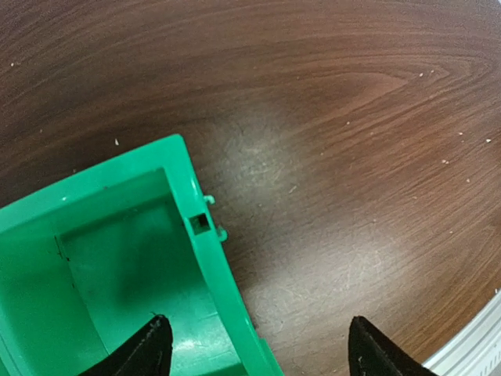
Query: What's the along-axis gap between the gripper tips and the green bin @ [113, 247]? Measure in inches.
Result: Approx. 2.6 inches
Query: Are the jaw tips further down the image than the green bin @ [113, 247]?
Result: Yes
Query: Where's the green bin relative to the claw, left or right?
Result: Left
